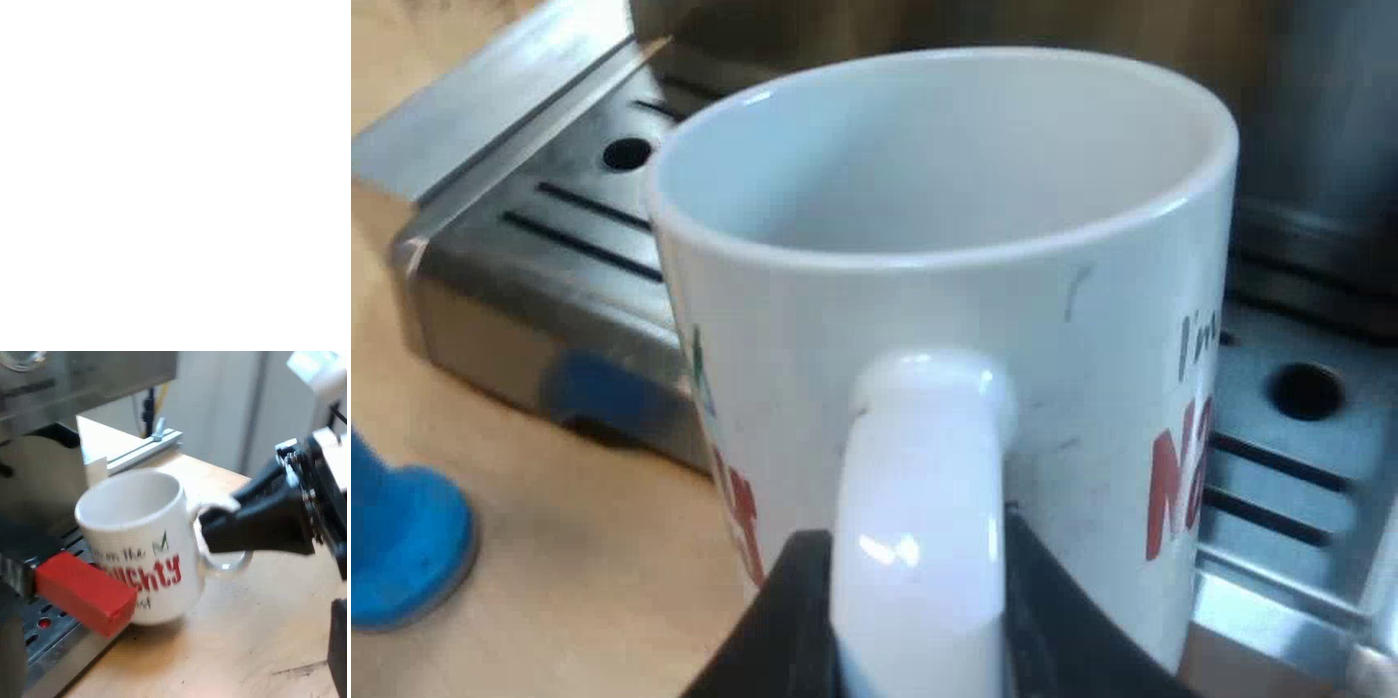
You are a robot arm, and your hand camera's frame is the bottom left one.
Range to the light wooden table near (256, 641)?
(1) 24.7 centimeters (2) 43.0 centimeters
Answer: 2
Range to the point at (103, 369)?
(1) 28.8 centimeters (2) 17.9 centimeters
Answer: 1
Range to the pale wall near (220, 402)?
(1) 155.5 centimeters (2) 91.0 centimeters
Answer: 1
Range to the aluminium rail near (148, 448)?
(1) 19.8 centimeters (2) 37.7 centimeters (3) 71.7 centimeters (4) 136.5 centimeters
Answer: 3
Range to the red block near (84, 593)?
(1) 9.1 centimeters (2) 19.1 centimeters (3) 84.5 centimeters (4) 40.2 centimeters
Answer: 2
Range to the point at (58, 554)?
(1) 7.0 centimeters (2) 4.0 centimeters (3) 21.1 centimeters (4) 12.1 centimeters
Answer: 3
